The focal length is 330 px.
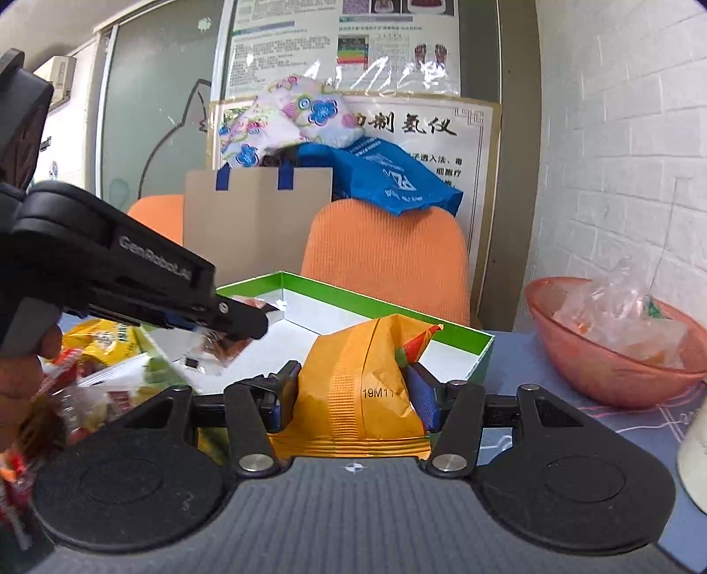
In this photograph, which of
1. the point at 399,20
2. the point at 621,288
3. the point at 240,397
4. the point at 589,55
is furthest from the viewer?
the point at 399,20

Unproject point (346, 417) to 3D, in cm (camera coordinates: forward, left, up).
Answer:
(10.5, 0.4, -4.3)

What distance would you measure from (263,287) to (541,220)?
0.781 meters

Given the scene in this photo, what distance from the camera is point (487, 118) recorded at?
0.806 metres

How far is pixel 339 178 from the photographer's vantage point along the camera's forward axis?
73.2 centimetres

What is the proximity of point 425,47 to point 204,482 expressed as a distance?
106.2 centimetres

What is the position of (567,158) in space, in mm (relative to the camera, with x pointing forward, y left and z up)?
(633, -508, 315)

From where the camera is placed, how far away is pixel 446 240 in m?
0.652

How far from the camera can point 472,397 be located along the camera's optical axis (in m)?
0.084

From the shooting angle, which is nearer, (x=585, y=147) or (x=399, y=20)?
(x=585, y=147)

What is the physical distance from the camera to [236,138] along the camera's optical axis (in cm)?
76.8

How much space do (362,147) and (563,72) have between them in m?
0.595

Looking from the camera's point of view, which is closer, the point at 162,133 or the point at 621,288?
the point at 621,288

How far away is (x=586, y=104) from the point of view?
0.507 meters

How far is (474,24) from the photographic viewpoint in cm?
71.2

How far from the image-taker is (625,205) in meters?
0.416

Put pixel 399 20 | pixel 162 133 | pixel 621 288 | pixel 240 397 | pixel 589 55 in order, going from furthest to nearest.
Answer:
1. pixel 162 133
2. pixel 399 20
3. pixel 589 55
4. pixel 621 288
5. pixel 240 397

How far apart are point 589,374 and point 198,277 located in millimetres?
298

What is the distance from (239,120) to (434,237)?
2.180 feet

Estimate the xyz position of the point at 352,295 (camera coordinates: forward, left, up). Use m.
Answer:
(0.346, 0.005, -0.006)

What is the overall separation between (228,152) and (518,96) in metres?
0.837

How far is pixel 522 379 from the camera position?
306mm
